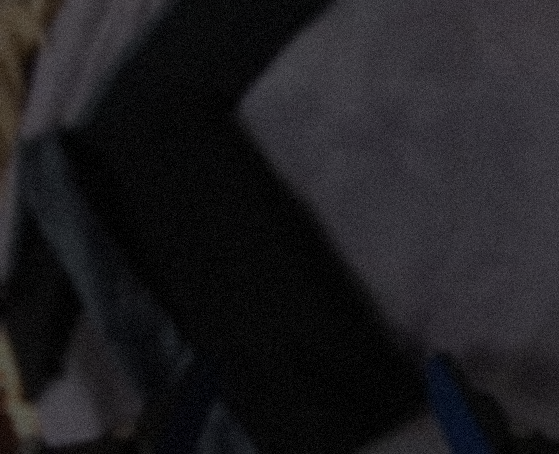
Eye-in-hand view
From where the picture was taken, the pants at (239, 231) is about 151 mm away.
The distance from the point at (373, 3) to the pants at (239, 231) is 121 mm.
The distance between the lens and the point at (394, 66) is 128 mm.
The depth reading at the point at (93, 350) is 226 mm.
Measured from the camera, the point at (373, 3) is 134 mm away.
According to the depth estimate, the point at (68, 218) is 174 mm from the camera.
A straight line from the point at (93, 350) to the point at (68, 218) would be 110 mm long.
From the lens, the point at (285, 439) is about 131 mm away.
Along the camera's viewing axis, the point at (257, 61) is 164 mm out.
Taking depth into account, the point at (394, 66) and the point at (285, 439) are 162 mm apart.
